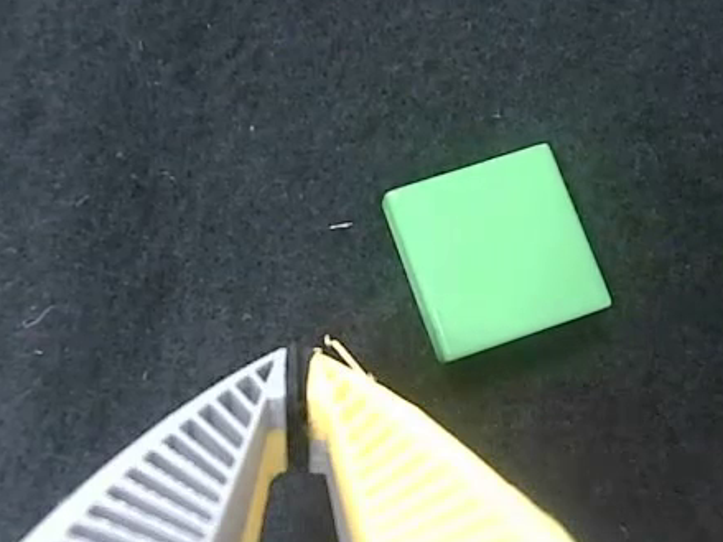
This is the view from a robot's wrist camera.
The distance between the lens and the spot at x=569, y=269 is 14.6 centimetres.
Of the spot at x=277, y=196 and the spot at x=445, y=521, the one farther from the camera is the spot at x=277, y=196.
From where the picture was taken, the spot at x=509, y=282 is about 14.5 centimetres away.
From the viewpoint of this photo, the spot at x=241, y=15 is 15.8 centimetres away.
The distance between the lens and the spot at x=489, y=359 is 15.2 centimetres.
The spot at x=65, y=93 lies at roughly 15.2 centimetres from the camera.
